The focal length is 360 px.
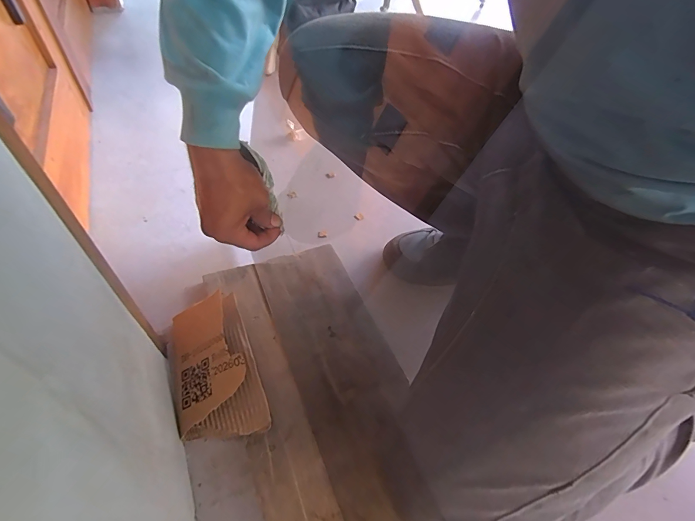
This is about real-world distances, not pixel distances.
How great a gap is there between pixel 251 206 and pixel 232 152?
5.8 cm

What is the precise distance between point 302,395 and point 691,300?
16.15 inches

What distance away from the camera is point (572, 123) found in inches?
9.72

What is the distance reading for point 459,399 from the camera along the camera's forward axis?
1.081 ft

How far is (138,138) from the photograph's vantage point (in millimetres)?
844

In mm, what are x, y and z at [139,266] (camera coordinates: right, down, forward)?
(-353, 10, 611)

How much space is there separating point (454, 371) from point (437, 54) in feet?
1.034

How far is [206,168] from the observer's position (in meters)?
0.352

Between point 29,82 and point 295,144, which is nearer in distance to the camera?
point 29,82

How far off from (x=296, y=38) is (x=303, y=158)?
1.413ft

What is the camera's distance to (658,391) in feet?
0.902

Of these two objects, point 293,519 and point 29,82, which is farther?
point 29,82

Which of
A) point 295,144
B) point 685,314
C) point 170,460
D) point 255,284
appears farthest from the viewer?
point 295,144

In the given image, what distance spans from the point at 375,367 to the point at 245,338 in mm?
187

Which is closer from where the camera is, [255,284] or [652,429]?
[652,429]

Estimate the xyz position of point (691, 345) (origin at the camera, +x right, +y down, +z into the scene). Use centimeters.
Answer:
(25.7, 6.4, 26.8)

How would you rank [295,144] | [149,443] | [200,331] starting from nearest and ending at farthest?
[149,443], [200,331], [295,144]

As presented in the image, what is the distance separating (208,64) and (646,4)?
30.4 centimetres

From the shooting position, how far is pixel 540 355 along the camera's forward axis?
0.299 meters

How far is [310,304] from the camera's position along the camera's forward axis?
555mm

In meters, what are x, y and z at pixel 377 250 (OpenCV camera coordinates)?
(0.054, -0.019, 0.660)

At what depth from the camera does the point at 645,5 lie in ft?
0.507

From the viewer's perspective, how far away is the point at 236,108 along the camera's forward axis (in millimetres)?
354
